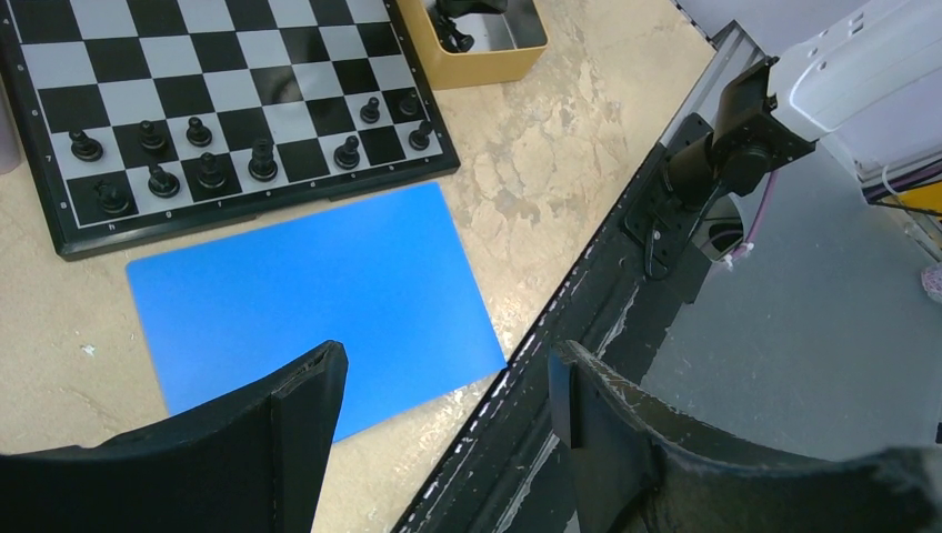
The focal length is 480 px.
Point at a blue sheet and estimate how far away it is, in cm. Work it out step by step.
Position in the image: (351, 274)
Edge pixels: (156, 371), (475, 286)
Size in the image = sqrt((475 - 156)^2 + (371 - 286)^2) = 330 px
Actual size ≈ 22.4 cm
Distance = focal length * actual size / size in the image = 480 * 22.4 / 330 = 32.6 cm
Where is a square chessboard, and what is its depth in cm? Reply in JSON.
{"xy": [210, 111], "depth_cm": 33.6}
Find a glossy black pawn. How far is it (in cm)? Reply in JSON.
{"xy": [87, 147], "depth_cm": 29.5}
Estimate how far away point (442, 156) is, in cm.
40.2
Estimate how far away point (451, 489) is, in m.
0.350
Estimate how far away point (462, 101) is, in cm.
44.3
